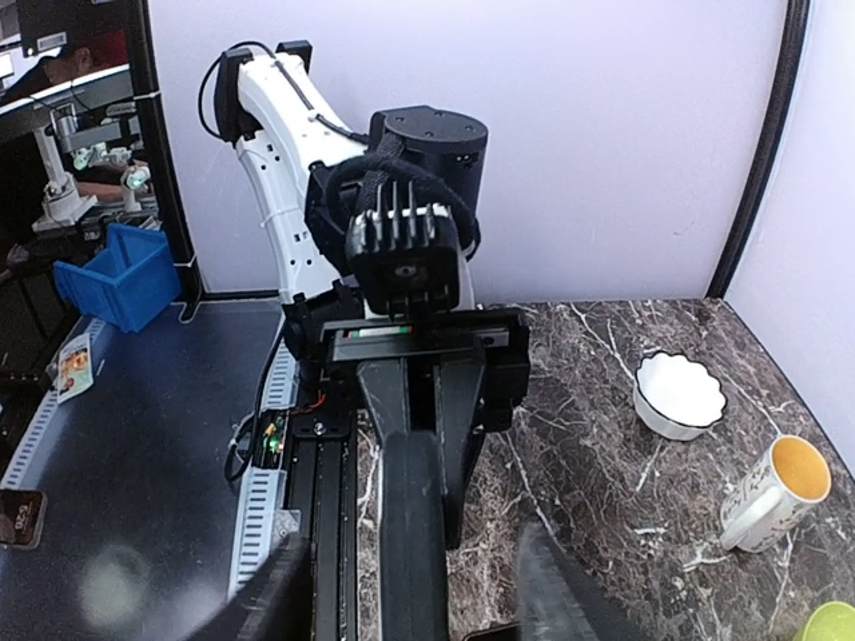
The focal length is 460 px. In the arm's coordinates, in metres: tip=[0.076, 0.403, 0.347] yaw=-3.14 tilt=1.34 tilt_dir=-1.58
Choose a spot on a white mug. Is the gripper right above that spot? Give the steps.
White mug: pixel (782, 504)
Going straight down, the gripper lands at: (417, 553)
Offset right in the image: about 0.371 m
Offset up in the image: about 0.101 m
Image right, in the arm's axes = (cos(yaw), sin(yaw)) = (cos(-3.14), sin(-3.14)) = (-1.000, -0.002)
Image up, in the arm's axes = (-sin(yaw), cos(yaw)) = (0.002, -1.000)
Move = offset right * image right + offset up * image up = 0.371 * (-1.000, -0.002) + 0.101 * (0.002, -1.000) = (-0.371, -0.102) m
Target = tip + move = (0.076, 0.403) + (-0.371, -0.102) = (-0.295, 0.301) m
Distance to move = sqrt((-0.371)^2 + (-0.102)^2) = 0.385 m
Lined up (within 0.02 m)? 0.385 >= 0.02, so no
